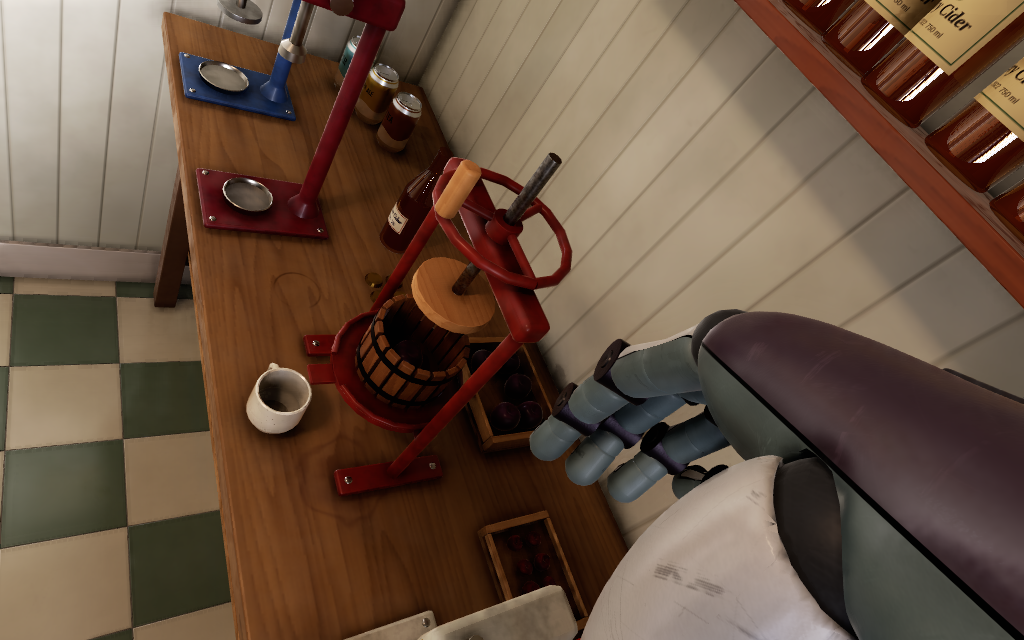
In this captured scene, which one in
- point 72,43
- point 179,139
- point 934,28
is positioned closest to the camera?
point 934,28

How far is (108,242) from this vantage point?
1633 mm

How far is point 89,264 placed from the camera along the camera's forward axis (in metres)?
1.655

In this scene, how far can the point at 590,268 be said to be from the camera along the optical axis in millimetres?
1057

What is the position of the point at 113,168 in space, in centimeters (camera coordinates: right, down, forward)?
(-100.0, -38.0, 145.2)

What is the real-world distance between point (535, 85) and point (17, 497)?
4.856 ft

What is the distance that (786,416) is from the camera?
86mm

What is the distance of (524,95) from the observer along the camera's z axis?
3.974 feet

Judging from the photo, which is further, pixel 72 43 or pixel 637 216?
pixel 72 43

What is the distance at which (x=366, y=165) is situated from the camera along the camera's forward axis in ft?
3.998

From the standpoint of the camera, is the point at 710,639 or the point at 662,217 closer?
the point at 710,639

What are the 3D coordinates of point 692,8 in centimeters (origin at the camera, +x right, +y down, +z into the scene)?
(27.9, -48.1, 89.3)

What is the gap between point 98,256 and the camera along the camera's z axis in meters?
1.643

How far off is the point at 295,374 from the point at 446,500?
0.931 ft

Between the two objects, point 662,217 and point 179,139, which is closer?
point 662,217

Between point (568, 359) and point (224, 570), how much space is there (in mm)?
1055

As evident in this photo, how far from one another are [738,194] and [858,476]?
0.836 metres

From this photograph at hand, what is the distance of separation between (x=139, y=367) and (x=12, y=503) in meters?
0.435

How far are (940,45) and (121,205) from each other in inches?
69.39

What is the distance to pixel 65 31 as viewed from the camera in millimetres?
1168

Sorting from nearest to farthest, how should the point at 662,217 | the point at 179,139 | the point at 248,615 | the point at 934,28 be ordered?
the point at 934,28
the point at 248,615
the point at 662,217
the point at 179,139

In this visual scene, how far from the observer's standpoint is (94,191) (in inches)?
58.49

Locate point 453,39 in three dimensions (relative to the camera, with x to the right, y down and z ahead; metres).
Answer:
(-0.145, -0.694, 1.431)
